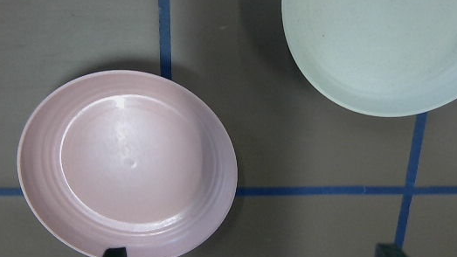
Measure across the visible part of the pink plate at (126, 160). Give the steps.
True span ≈ 20.3 cm
Edges: (18, 148), (236, 184)
Apparent span = √((236 - 18)² + (184 - 148)²) = 221 px
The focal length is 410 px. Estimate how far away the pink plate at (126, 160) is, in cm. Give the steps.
Depth = focal length · true span / apparent span = 410 · 20.3 / 221 = 37.7 cm
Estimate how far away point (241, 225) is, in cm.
42.7
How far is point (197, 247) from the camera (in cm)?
43.6
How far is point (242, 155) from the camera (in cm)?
40.1
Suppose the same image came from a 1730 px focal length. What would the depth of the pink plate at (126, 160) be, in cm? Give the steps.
Depth = focal length · true span / apparent span = 1730 · 20.3 / 221 = 158.9 cm
